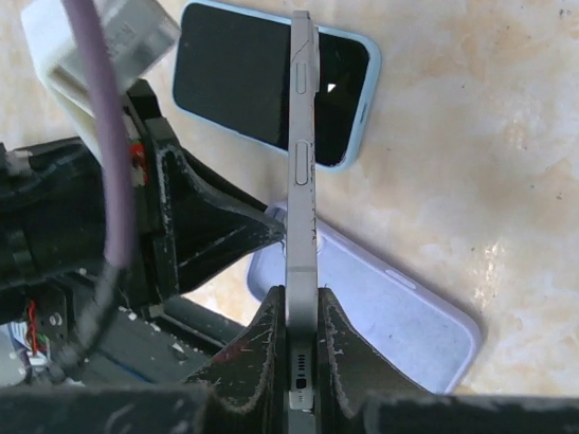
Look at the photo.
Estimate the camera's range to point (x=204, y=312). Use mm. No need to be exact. 375 millimetres.
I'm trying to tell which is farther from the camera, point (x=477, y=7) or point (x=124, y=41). Point (x=477, y=7).
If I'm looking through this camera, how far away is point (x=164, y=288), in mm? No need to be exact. 243 millimetres.
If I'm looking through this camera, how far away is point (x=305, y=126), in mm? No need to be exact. 138 millimetres.
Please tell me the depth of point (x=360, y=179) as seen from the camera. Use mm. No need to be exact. 266 millimetres.
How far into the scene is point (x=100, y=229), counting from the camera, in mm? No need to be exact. 208 millimetres.
